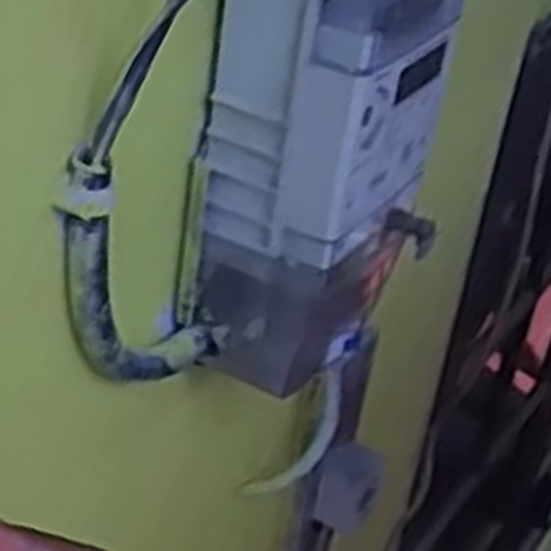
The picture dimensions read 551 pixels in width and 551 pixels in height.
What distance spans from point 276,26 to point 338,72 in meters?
0.040

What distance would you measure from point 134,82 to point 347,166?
0.479 ft

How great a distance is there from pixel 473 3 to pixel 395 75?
63.7 cm

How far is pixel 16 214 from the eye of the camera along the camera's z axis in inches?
21.28

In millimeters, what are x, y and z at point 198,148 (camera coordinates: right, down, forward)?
(-43, -70, 663)

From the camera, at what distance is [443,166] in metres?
1.305

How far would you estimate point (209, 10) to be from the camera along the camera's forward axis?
62.2cm

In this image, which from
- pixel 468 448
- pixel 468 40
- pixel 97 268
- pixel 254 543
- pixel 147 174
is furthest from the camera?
pixel 468 448

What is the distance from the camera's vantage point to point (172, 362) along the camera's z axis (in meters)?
0.704

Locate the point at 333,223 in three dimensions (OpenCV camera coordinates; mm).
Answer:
(31, -28, 653)

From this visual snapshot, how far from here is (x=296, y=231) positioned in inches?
25.91

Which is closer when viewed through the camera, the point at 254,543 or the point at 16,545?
the point at 16,545

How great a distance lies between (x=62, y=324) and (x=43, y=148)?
100mm

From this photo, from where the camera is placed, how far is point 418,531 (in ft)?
6.221

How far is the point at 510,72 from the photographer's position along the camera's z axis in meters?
1.267

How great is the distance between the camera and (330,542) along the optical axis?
117.2 cm

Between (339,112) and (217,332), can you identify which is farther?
(217,332)

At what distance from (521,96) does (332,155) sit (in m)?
0.708

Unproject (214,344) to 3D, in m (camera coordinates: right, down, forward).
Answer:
(-0.037, 0.042, 0.720)

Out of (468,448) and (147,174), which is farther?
(468,448)

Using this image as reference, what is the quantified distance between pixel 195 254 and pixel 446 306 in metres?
0.722

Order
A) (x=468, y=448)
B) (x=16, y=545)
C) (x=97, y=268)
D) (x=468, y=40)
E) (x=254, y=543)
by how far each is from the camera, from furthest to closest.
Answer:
(x=468, y=448)
(x=468, y=40)
(x=254, y=543)
(x=97, y=268)
(x=16, y=545)

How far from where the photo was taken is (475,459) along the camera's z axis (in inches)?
79.31
